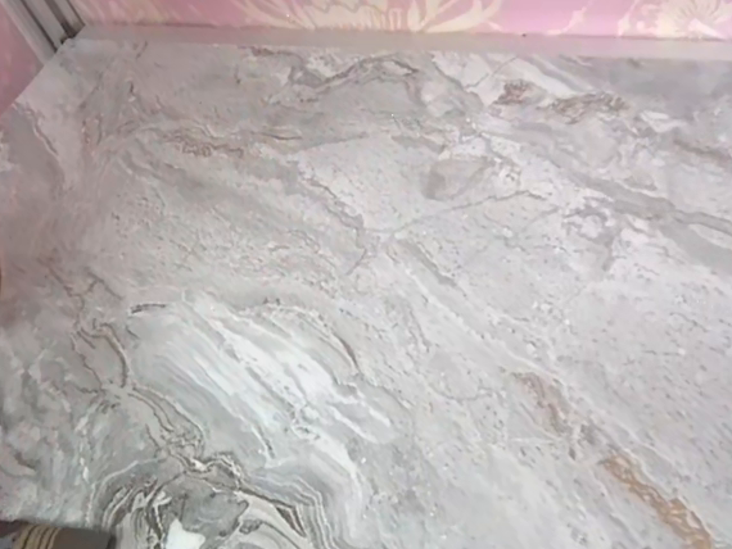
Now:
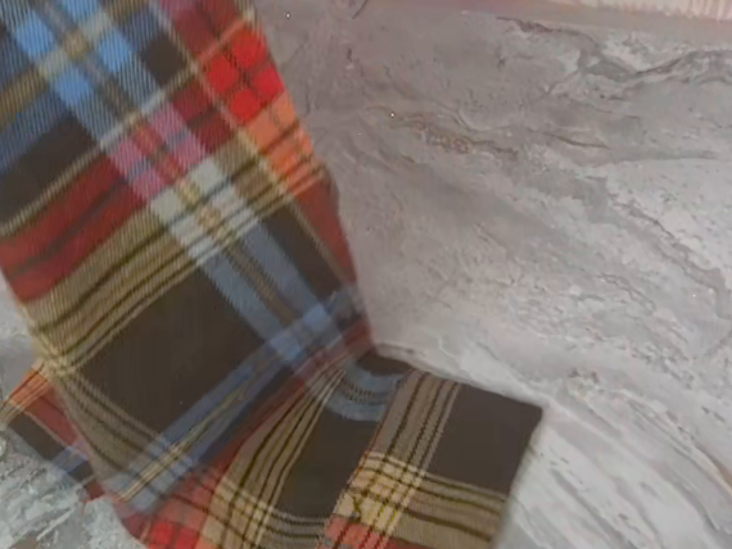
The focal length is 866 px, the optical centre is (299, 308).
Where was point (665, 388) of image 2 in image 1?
[319, 300]
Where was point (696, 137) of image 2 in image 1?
[358, 123]
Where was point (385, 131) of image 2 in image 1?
[154, 147]
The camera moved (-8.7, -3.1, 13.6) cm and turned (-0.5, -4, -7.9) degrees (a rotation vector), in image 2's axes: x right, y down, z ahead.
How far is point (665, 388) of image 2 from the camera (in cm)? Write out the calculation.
Same point in image 1: (319, 300)
Lens distortion: small
Without the rotation = (319, 300) rotated by (0.5, 4, 7.9) degrees = (381, 299)
Disparity in x = 381 - 665 = -284 px
Pixels from centre = 381 - 299 = 82 px
Depth = (focal length * move right - pixels from centre * move ahead) / disparity = (866 * (-8.7) - 82 * 13.6) / (-284) = (-7534.2 - 1115.2) / (-284) = -8649.4 / (-284) = 30.5 cm
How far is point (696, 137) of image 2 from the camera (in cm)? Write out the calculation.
Same point in image 1: (358, 123)
Lens distortion: small, but non-square pixels can throw off triangulation
Depth: about 37.4 cm
